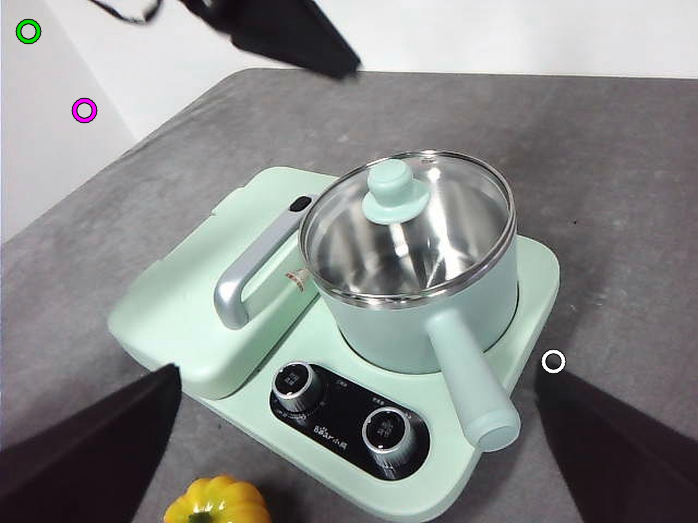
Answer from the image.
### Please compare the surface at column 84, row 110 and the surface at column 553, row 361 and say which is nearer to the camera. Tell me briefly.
The surface at column 553, row 361.

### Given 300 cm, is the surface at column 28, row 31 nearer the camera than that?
Yep.

